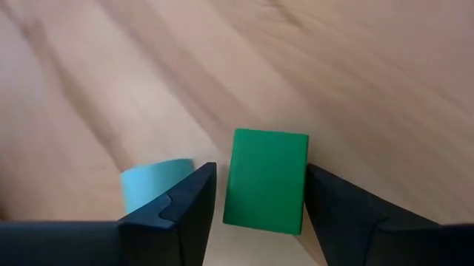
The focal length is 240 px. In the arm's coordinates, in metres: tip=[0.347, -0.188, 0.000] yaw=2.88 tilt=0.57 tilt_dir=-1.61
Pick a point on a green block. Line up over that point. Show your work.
Green block: pixel (264, 196)
Spot straight below the gripper: (261, 177)
Gap right in the picture ≈ 0.002 m
Gap up in the picture ≈ -0.008 m
Picture right, in the arm's axes = (cos(yaw), sin(yaw)) = (cos(2.88), sin(2.88)) = (-0.966, 0.259)
Picture up, in the arm's axes = (-sin(yaw), cos(yaw)) = (-0.259, -0.966)
Move = gap right × picture right + gap up × picture up = 0.002 × (-0.966, 0.259) + (-0.008) × (-0.259, -0.966) = (0.000, 0.008) m
Target = tip + move = (0.347, -0.188) + (0.000, 0.008) = (0.347, -0.180) m
Distance to move = √(0.000² + 0.008²) = 0.008 m
Already lined up (within 0.02 m)? 0.008 < 0.02, so yes
